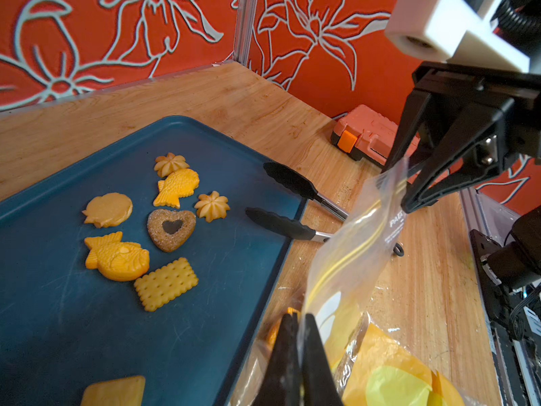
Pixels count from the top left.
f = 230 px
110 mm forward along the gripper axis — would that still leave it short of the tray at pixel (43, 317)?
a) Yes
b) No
b
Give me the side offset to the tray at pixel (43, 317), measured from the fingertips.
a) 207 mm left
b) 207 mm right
a
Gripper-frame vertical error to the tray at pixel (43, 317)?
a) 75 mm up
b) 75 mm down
b
